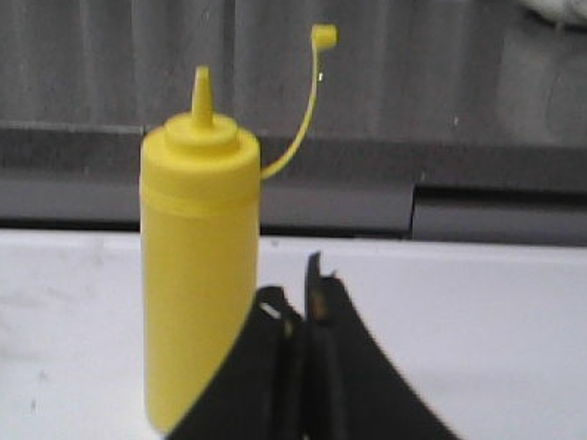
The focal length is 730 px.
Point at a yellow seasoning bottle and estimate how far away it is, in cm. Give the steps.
Position in the image: (198, 185)
Opposite edges: (141, 194), (258, 232)
Apparent span = √((258 − 141)² + (232 − 194)²) = 123 px
True span ≈ 6.3 cm
Depth = focal length × true span ÷ apparent span = 730 × 6.3 ÷ 123 = 37.4 cm
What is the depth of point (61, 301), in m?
0.529
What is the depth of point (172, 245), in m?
0.367
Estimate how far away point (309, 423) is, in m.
0.096
